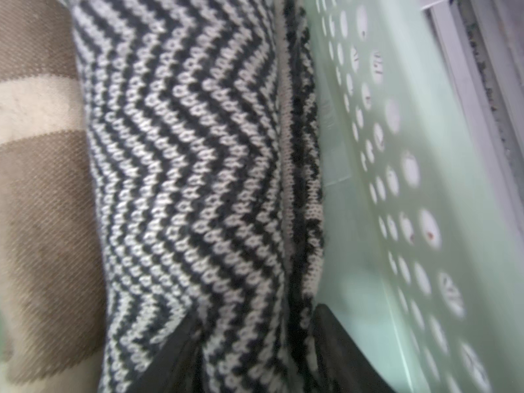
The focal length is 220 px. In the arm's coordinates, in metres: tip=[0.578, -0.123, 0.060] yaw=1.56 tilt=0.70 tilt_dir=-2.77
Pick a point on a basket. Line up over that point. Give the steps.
Basket: pixel (424, 238)
Going straight down, the gripper lands at: (262, 318)
Gap right in the image ≈ 0.056 m
Gap up in the image ≈ 0.033 m
Image right, in the arm's axes = (cos(yaw), sin(yaw)) = (cos(1.56), sin(1.56)) = (0.011, 1.000)
Image up, in the arm's axes = (-sin(yaw), cos(yaw)) = (-1.000, 0.011)
Move = gap right · image right + gap up · image up = 0.056 · (0.011, 1.000) + 0.033 · (-1.000, 0.011) = (-0.032, 0.056) m
Goal = tip + move = (0.578, -0.123) + (-0.032, 0.056) = (0.546, -0.067) m
Length of the move = √((-0.032)² + 0.056²) = 0.064 m
Lined up before moving (within 0.02 m)? 0.064 ≥ 0.02, so no
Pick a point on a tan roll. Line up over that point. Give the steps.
Tan roll: pixel (40, 221)
Going straight down, the gripper lands at: (262, 318)
Gap right in the image ≈ -0.113 m
Gap up in the image ≈ 0.038 m
Image right, in the arm's axes = (cos(yaw), sin(yaw)) = (cos(1.56), sin(1.56)) = (0.011, 1.000)
Image up, in the arm's axes = (-sin(yaw), cos(yaw)) = (-1.000, 0.011)
Move = gap right · image right + gap up · image up = -0.113 · (0.011, 1.000) + 0.038 · (-1.000, 0.011) = (-0.039, -0.113) m
Goal = tip + move = (0.578, -0.123) + (-0.039, -0.113) = (0.539, -0.236) m
Length of the move = √((-0.039)² + (-0.113)²) = 0.120 m
Lined up before moving (within 0.02 m)? 0.120 ≥ 0.02, so no
